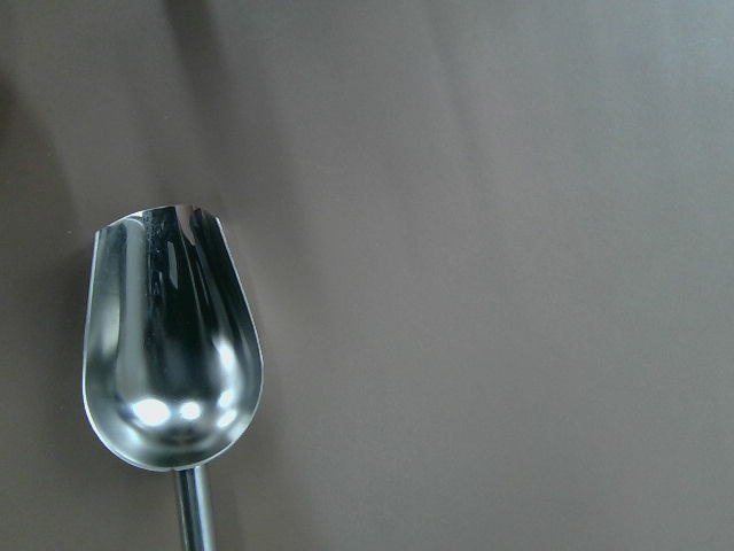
Let me know the depth of pixel (693,413). I need it in inches. 14.0
Camera distance of the metal scoop @ (173,346) in inches? Write "absent" for anything that's not in the picture. 12.2
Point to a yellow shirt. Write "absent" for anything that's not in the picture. absent
Distance from camera to pixel (248,149): does it exceed 30 inches? Answer yes or no. no
